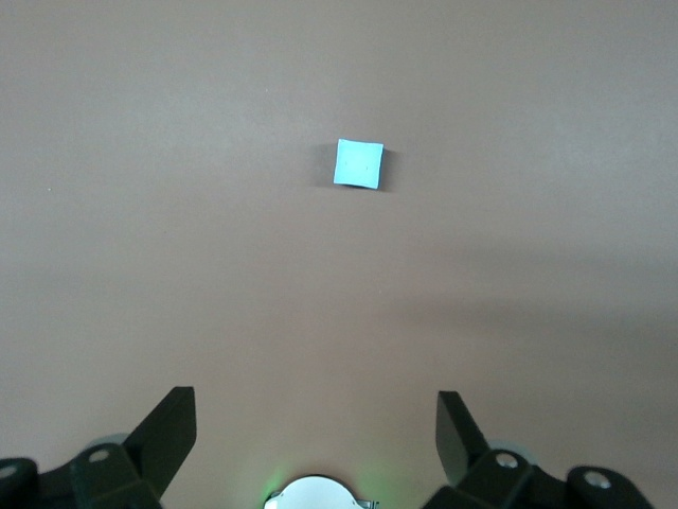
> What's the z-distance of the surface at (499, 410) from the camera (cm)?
Approximately 67 centimeters.
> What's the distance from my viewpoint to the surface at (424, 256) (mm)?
That's 631 millimeters.
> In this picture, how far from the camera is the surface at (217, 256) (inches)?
The depth is 26 inches.
